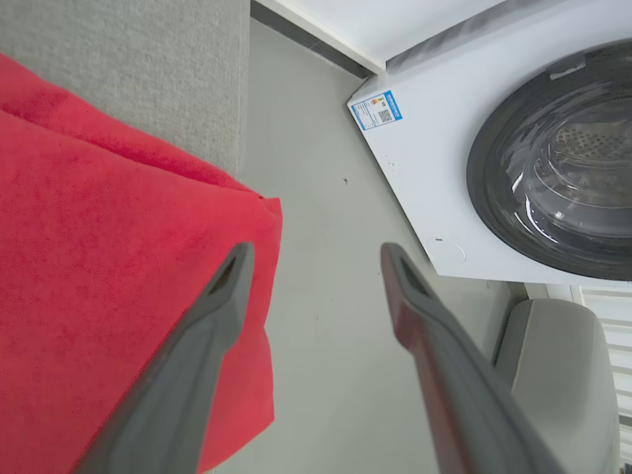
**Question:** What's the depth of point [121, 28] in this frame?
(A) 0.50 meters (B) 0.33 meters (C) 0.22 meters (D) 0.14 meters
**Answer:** D

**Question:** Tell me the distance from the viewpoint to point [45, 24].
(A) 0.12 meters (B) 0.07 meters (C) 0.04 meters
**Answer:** A

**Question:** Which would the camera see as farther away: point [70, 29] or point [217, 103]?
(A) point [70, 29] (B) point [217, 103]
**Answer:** B

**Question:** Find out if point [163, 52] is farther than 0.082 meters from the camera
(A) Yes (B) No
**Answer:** A

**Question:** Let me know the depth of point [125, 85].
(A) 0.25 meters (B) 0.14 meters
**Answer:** B

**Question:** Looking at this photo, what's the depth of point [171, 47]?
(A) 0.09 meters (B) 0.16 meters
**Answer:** B

